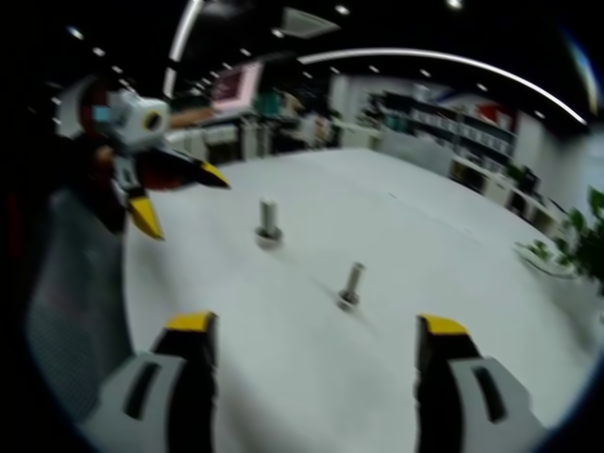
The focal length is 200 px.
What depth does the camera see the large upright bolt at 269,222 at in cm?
25.9
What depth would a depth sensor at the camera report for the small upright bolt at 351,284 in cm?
18.9
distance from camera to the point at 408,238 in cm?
32.6
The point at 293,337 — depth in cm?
17.0
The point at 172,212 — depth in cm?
34.0
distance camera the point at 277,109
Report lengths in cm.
157.0
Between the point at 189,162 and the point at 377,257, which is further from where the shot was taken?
point at 377,257
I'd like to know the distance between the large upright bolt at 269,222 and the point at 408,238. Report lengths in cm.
23.8
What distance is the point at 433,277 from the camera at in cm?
24.4
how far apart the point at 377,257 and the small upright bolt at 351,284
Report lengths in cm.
10.7
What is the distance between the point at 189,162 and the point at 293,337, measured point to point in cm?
25.0
